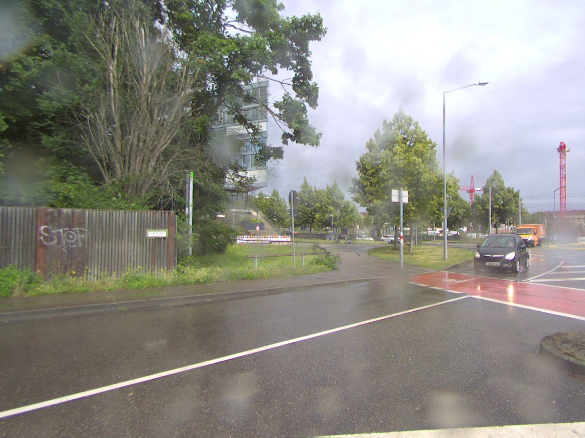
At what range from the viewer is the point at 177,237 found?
37.9 feet

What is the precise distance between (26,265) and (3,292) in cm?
99

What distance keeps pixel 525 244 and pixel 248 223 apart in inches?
1878

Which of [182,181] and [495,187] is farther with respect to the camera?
[495,187]

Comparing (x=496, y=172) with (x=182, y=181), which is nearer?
(x=182, y=181)

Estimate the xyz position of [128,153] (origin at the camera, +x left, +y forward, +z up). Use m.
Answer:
(5.01, 11.31, 1.94)

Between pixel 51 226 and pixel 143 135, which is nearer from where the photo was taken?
pixel 51 226

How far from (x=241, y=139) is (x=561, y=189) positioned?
12803 mm

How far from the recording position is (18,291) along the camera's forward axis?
862 cm

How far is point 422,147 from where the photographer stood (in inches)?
982

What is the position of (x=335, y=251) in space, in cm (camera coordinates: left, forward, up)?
(-193, 1594, -140)

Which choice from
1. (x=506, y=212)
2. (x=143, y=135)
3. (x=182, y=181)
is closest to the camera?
(x=143, y=135)

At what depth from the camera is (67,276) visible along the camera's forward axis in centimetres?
952

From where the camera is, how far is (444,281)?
35.7 ft

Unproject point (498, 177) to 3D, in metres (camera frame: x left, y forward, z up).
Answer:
(-45.02, 76.33, 8.74)

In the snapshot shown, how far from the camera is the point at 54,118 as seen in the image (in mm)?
12560

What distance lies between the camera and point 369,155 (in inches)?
1331

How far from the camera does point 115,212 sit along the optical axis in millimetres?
10255

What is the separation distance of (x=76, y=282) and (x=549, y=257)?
1015 centimetres

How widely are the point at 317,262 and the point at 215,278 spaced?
529cm

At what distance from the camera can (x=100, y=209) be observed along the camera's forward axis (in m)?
10.1

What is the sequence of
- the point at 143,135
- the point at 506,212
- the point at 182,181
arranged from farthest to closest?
the point at 506,212 > the point at 182,181 > the point at 143,135

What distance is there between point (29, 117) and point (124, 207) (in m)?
7.06
